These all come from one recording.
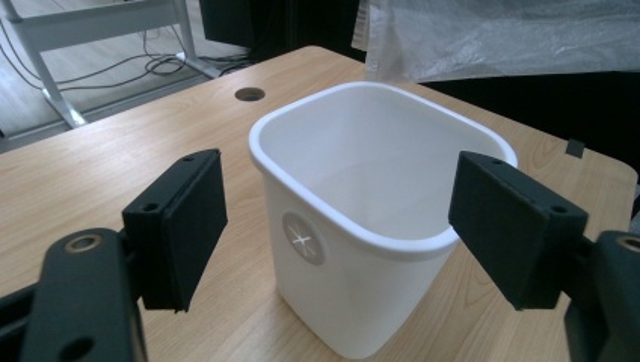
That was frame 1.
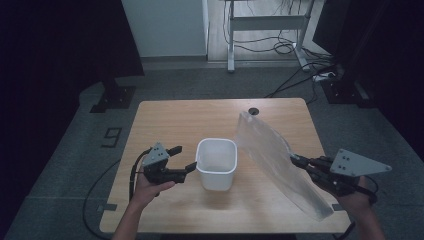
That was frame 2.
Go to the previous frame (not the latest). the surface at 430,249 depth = 5.1in
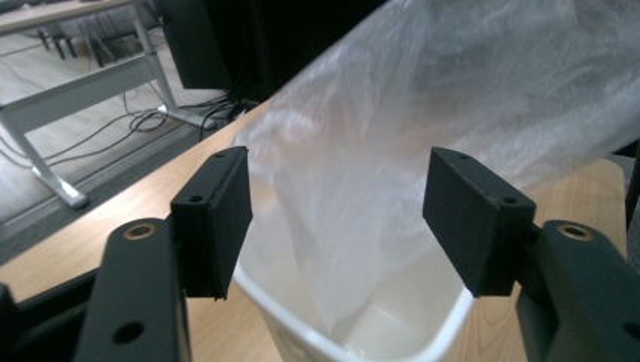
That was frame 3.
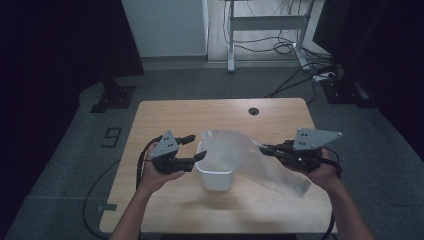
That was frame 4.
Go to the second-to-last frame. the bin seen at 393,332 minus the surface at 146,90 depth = -78.3in
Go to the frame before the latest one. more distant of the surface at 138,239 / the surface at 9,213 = the surface at 9,213
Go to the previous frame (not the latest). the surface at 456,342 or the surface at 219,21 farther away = the surface at 219,21
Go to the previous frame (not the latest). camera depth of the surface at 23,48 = 126.7in
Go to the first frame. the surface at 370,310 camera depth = 7.0in
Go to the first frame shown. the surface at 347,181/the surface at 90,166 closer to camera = the surface at 347,181
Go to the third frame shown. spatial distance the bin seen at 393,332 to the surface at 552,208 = 10.2in
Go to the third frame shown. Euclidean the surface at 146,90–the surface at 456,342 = 99.7in
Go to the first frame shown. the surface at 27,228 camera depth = 12.3in
